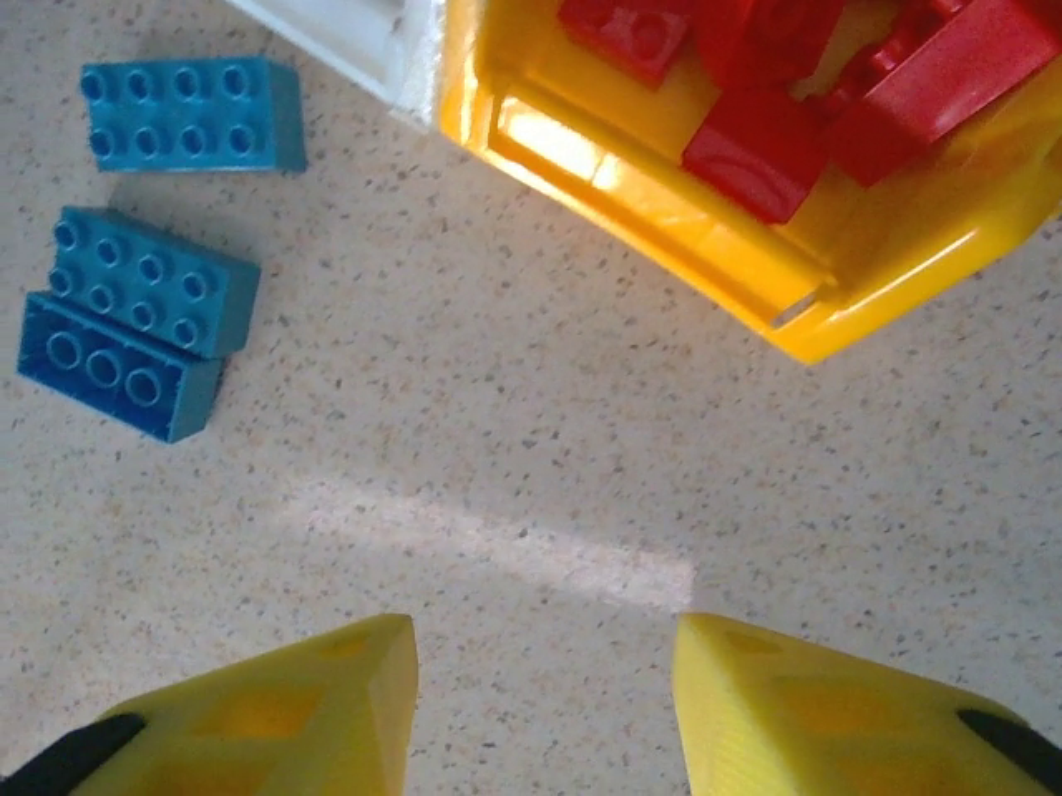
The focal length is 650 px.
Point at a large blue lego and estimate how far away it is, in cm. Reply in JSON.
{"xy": [156, 388], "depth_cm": 22.1}
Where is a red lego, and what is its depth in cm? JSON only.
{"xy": [757, 150], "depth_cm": 15.9}
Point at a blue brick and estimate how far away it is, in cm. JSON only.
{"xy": [208, 115], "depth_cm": 19.6}
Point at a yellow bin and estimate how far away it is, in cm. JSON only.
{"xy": [533, 103], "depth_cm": 15.6}
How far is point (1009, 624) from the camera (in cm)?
21.1
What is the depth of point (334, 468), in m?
0.242
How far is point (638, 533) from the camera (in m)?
0.227
